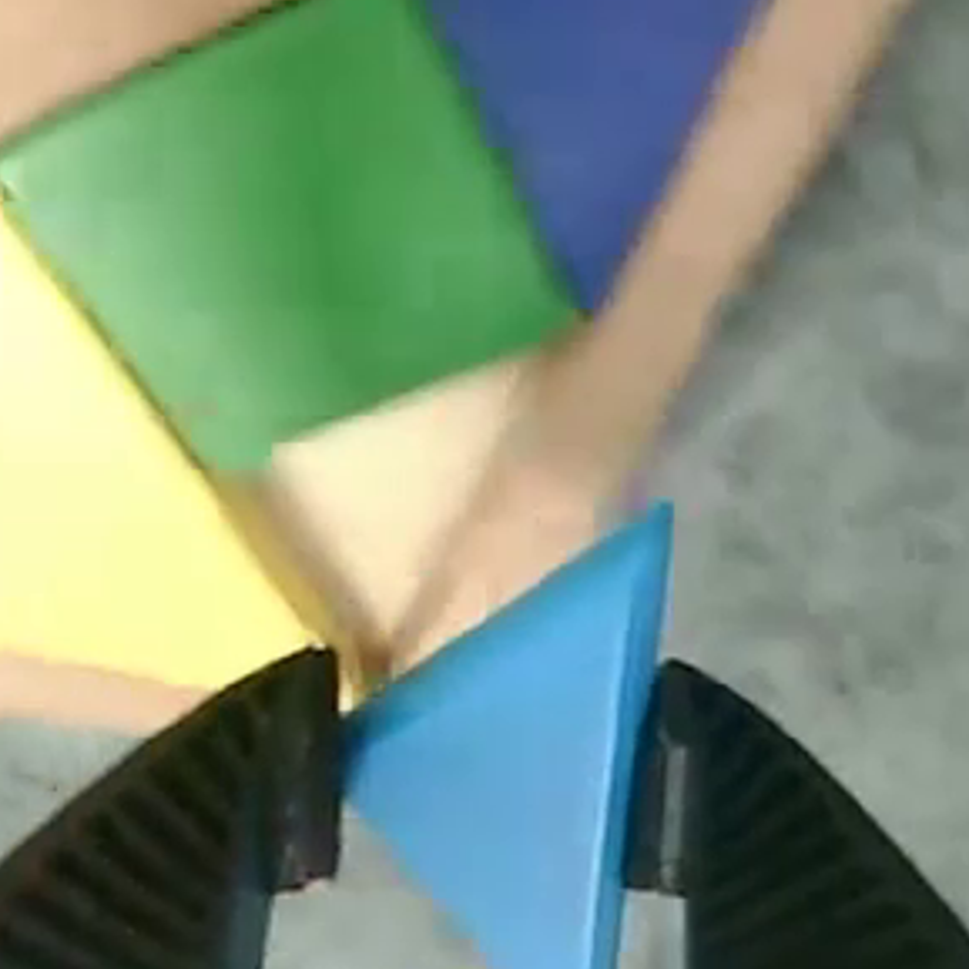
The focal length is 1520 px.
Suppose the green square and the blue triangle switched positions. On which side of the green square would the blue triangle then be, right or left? Left
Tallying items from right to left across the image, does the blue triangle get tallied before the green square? Yes
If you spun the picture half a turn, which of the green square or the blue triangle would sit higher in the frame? The blue triangle
